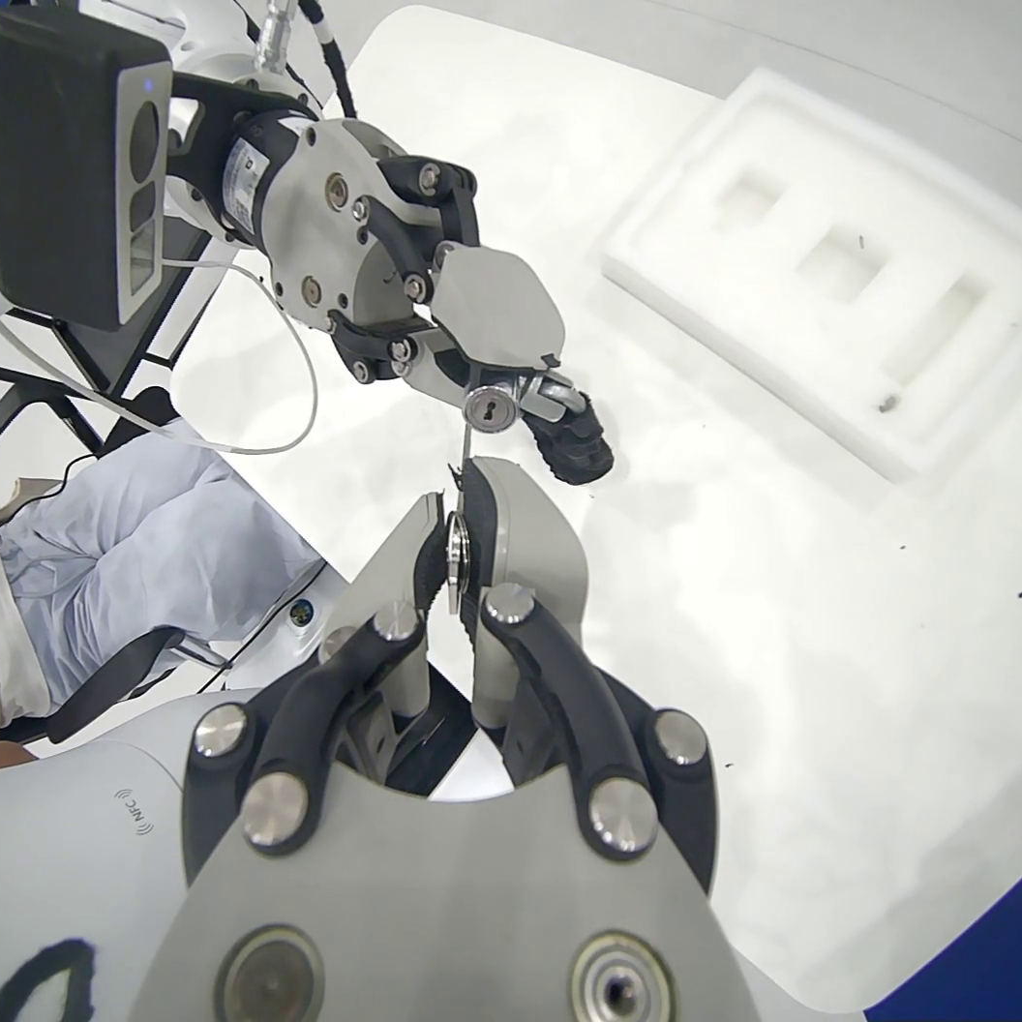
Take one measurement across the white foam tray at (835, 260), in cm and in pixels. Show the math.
Physical size ≈ 21.9 cm
Edges: (761, 382), (925, 152)
Apparent size = √((925 − 761)² + (382 − 152)²) = 282 px
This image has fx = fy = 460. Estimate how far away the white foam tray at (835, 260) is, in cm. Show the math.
Depth = focal length × physical size ÷ apparent size = 460 × 21.9 ÷ 282 = 35.7 cm
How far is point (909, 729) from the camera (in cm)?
33.4
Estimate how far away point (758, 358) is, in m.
0.359
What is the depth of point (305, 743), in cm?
6.4
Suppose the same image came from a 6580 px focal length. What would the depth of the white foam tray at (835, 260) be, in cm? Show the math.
Depth = focal length × physical size ÷ apparent size = 6580 × 21.9 ÷ 282 = 511.0 cm
